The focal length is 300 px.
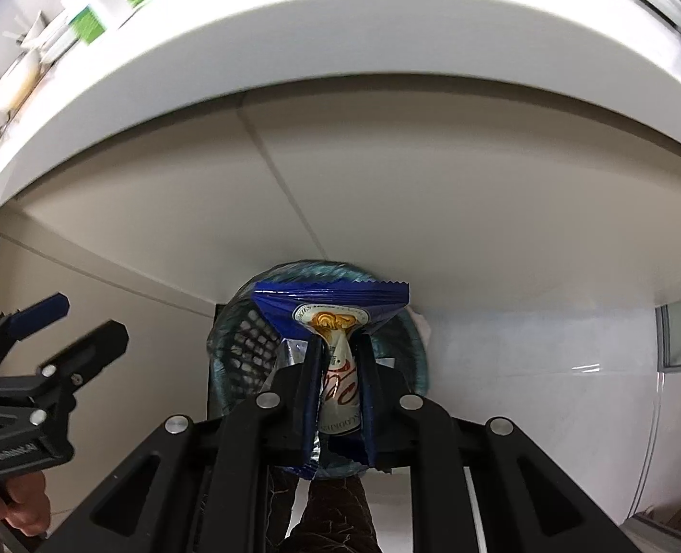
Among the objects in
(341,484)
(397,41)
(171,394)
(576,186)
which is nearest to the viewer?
(397,41)

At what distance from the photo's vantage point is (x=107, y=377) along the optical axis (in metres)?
0.427

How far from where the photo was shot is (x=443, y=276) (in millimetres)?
402

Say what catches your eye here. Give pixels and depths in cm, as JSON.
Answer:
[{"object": "bin", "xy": [243, 343], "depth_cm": 40.6}, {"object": "blue snack wrapper", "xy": [329, 295], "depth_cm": 12.1}]

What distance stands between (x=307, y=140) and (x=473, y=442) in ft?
0.547

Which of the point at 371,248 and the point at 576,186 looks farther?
the point at 371,248

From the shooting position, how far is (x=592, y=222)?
0.197 m

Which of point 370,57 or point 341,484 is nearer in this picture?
point 370,57

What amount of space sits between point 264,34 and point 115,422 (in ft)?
2.269

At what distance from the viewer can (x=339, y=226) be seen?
10.85 inches

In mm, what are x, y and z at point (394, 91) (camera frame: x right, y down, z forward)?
(25, -87, 119)

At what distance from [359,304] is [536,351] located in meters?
0.889

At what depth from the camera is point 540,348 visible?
744 mm

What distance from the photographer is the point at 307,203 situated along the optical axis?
23.7 centimetres

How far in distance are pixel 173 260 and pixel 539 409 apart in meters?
1.029

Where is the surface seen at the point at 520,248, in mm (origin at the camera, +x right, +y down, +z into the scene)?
(195, -30, 279)

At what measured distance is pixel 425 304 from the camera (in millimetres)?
601

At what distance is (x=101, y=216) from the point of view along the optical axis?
263 mm
